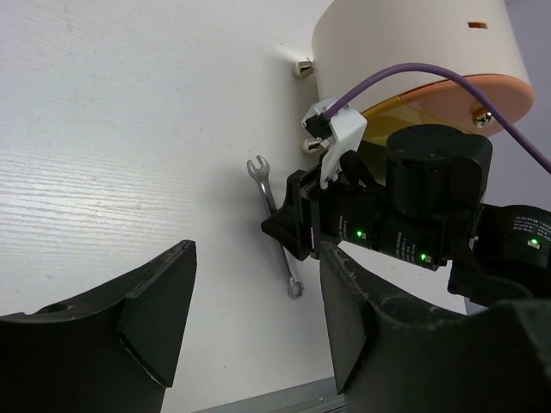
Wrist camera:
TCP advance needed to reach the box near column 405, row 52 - 26.3 cm
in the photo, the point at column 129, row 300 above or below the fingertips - below
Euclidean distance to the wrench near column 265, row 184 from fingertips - 29.4 cm
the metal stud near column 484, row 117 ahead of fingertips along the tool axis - 23.7 cm
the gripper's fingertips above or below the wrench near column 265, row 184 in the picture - below
